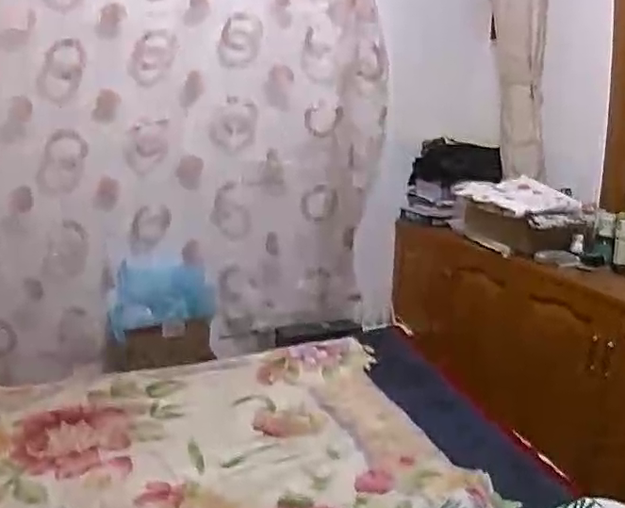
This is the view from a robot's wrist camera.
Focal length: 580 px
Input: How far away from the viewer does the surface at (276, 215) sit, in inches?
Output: 87.7 in.
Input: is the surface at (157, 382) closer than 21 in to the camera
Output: No
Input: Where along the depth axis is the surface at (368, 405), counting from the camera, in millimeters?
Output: Its depth is about 1269 mm.
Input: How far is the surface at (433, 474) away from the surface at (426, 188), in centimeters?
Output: It's about 152.6 cm.
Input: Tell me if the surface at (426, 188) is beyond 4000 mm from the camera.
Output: No
